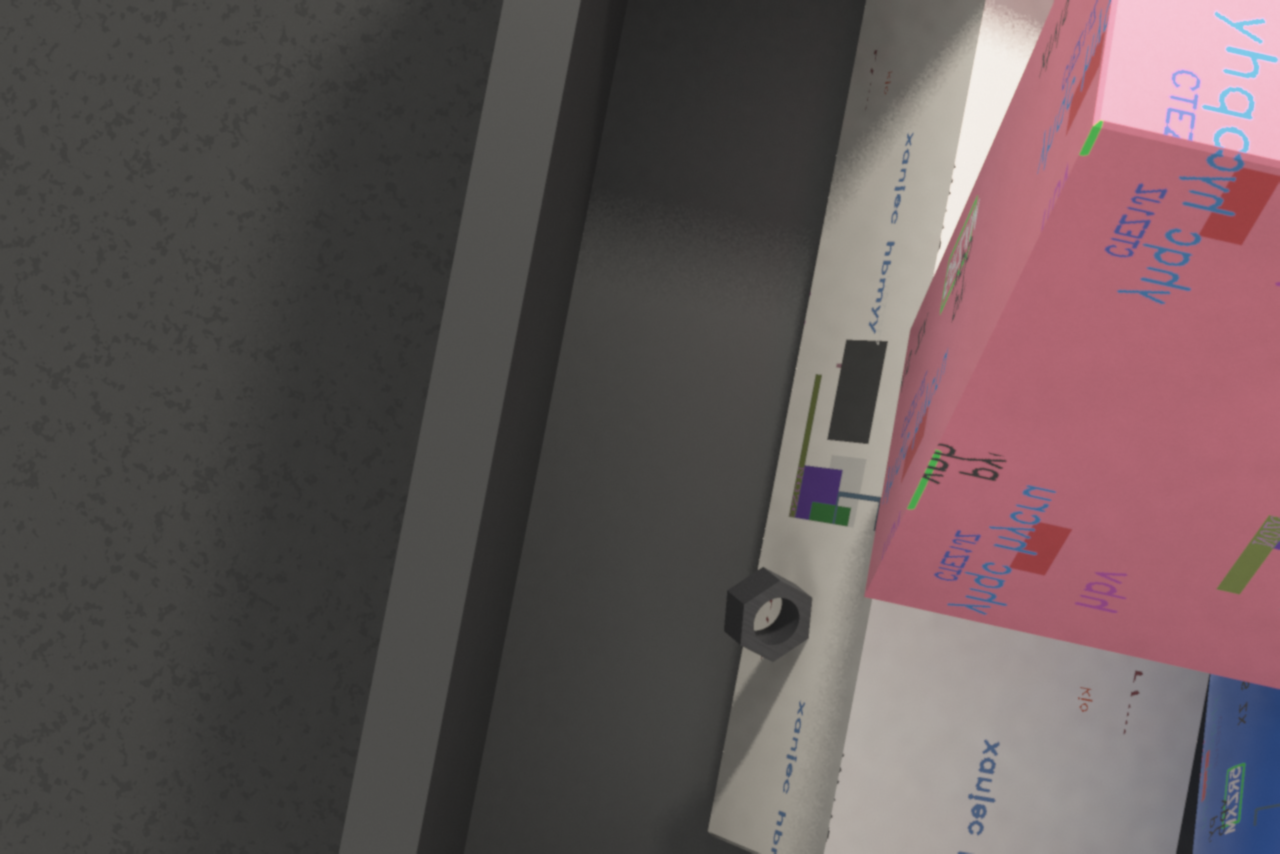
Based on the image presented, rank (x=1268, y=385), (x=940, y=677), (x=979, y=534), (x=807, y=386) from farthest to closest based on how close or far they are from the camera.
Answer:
(x=807, y=386) → (x=940, y=677) → (x=979, y=534) → (x=1268, y=385)

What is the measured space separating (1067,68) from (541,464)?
296 mm

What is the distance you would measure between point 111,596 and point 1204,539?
0.301 metres

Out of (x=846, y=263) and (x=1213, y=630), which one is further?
(x=846, y=263)

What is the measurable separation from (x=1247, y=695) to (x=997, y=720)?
0.192 feet

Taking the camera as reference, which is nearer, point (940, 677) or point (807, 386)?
point (940, 677)

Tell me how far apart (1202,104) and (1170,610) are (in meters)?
0.165

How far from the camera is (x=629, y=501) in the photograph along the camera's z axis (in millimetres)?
853

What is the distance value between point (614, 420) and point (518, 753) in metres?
0.079

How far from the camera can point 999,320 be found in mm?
594

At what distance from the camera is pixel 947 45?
77.8 cm

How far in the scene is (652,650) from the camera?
85.1 cm

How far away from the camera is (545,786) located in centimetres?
85.1

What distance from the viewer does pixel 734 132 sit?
0.855 metres

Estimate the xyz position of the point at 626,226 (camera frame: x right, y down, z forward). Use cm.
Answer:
(-0.3, -4.6, 85.4)

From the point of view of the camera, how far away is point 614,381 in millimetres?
853

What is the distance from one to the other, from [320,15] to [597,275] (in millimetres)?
88

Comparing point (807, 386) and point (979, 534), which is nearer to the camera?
point (979, 534)

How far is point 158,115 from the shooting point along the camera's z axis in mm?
861

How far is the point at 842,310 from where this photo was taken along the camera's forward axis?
2.646 feet

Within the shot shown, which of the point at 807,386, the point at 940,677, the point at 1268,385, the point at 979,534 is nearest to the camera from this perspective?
the point at 1268,385

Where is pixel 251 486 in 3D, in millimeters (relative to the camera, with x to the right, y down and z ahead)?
(-89, 14, 857)

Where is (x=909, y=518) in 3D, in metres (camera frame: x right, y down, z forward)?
(0.048, 0.016, 0.667)
